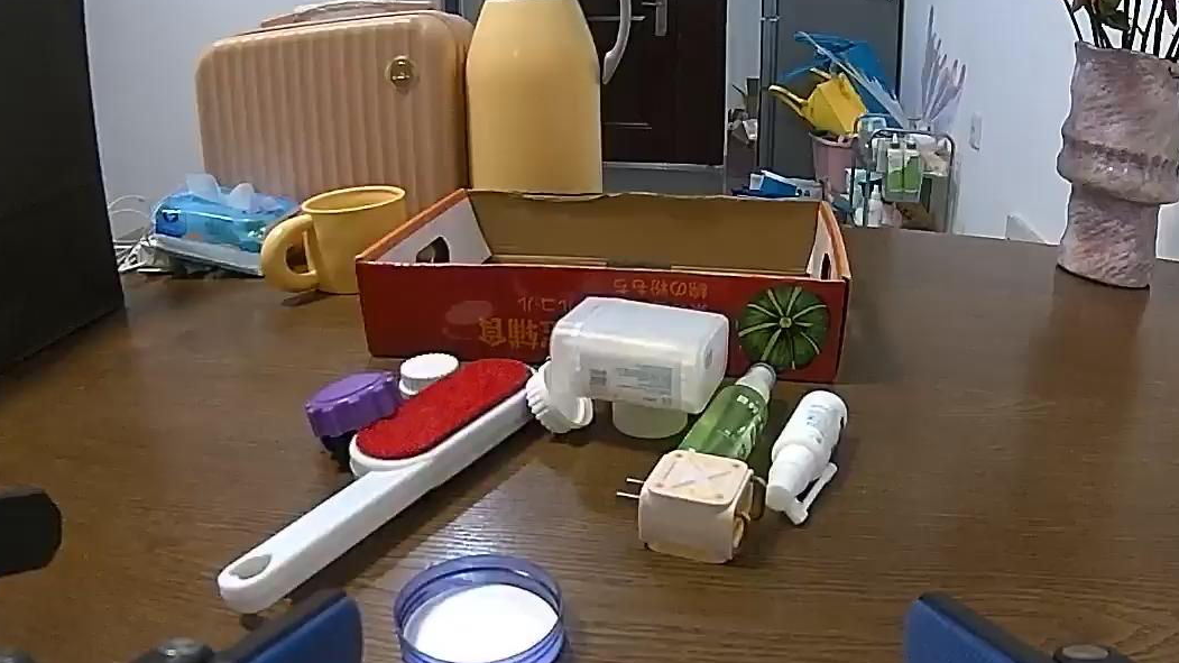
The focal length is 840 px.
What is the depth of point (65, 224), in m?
0.602
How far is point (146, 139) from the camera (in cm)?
300.0
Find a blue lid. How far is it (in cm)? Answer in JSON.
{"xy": [480, 623], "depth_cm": 32.3}
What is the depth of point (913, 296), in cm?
68.3
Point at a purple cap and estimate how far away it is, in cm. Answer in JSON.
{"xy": [348, 406], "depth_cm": 41.4}
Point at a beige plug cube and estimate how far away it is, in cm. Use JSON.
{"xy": [702, 507], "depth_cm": 35.4}
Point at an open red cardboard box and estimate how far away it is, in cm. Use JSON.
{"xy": [432, 304], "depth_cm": 54.1}
